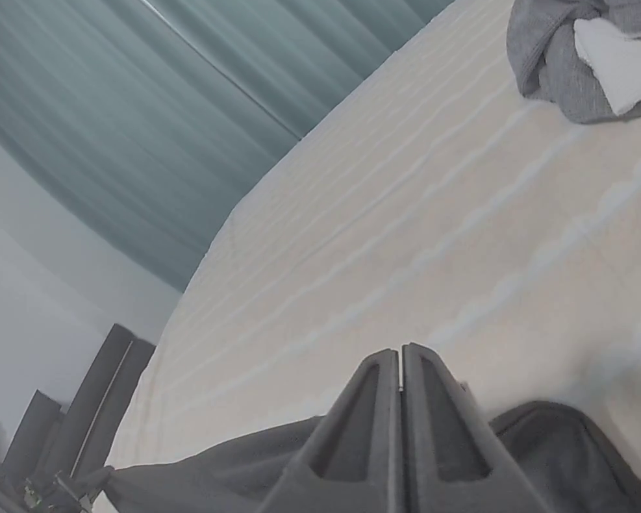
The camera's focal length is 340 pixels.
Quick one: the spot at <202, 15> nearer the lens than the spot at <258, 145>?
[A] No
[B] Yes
[B]
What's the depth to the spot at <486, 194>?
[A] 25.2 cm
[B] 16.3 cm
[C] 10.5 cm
[A]
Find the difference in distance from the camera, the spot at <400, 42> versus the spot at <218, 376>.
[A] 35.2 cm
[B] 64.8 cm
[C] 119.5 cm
[B]
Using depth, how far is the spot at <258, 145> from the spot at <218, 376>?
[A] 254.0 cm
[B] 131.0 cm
[B]
